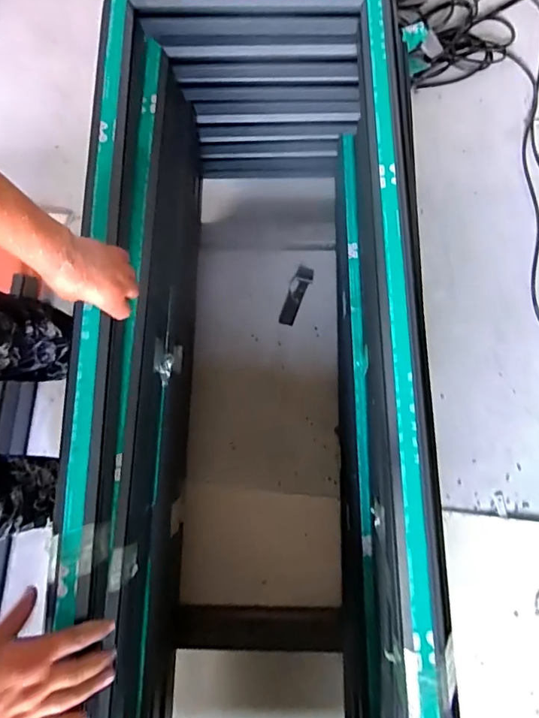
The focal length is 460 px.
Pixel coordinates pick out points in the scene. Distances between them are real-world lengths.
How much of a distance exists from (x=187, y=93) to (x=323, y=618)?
1.154 metres

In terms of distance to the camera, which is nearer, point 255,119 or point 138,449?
point 138,449

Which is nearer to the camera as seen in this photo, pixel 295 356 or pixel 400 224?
pixel 400 224

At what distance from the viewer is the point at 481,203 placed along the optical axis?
115.4 centimetres

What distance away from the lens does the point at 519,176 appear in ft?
3.813

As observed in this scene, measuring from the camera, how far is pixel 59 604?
548 mm

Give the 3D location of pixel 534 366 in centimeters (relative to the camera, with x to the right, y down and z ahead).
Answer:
(67.6, 1.2, 112.8)

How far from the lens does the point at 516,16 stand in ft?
3.904

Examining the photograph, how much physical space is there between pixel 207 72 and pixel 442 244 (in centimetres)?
74.4

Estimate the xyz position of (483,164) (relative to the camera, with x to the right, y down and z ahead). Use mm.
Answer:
(600, -546, 1169)

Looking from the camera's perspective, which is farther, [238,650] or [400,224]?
[238,650]

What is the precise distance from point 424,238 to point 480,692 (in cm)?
106.8

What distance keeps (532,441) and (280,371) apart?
64.3 cm

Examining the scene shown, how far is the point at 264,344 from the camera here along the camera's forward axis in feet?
3.922

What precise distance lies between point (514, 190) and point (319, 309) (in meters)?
0.634

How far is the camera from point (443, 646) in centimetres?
54.4

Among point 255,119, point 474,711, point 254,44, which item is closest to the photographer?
point 254,44

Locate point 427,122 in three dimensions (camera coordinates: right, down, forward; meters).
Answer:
(0.455, -0.684, 1.193)

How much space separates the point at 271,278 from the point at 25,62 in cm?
115.1

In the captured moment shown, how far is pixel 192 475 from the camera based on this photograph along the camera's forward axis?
119.1 cm

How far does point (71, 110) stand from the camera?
59.53 inches

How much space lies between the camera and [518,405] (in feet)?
3.687

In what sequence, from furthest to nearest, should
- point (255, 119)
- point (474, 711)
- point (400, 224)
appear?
1. point (474, 711)
2. point (255, 119)
3. point (400, 224)
